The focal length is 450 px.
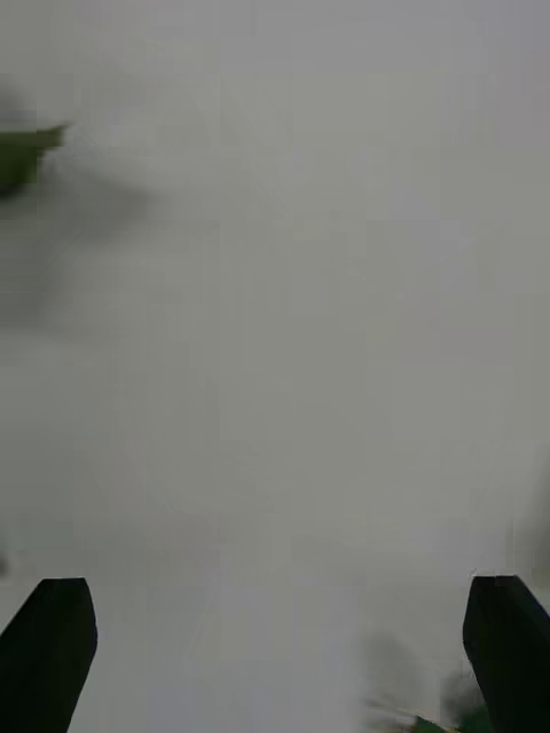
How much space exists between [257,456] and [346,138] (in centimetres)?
17.3

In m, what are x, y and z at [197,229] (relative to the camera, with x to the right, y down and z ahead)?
(-0.038, -0.073, 0.236)

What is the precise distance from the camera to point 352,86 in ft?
0.708

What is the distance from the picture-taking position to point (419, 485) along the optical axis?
24.8 centimetres

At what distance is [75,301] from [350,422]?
166 mm

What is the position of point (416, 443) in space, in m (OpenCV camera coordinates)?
(0.080, 0.041, 0.244)

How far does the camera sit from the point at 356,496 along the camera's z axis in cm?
25.3

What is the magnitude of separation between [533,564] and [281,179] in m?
0.250

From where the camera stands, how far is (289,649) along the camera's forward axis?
276mm

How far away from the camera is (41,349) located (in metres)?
0.258

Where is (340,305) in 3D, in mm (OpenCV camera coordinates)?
(37, -33, 235)

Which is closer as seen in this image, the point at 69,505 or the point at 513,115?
the point at 513,115

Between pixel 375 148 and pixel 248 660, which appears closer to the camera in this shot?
pixel 375 148

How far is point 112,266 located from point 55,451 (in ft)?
0.383

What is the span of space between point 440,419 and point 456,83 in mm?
165

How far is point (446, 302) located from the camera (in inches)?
9.01

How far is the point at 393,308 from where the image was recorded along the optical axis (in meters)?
0.232

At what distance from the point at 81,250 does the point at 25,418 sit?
0.106 meters

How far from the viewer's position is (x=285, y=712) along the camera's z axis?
0.286 meters

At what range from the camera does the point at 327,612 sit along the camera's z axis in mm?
269
